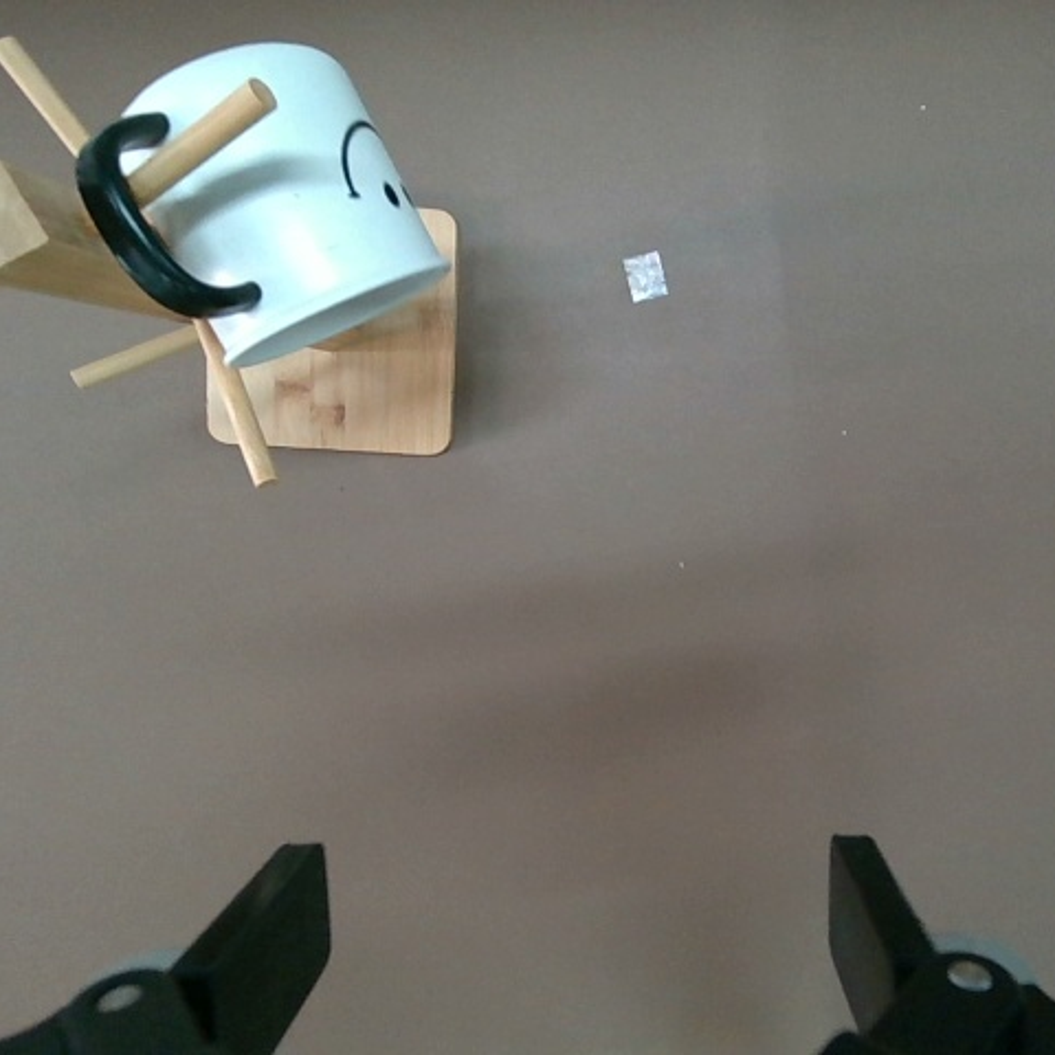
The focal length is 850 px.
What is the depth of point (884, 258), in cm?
57.8
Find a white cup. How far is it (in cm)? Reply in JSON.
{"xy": [302, 209], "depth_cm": 28.5}
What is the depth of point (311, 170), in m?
0.28
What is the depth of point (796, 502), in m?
0.60
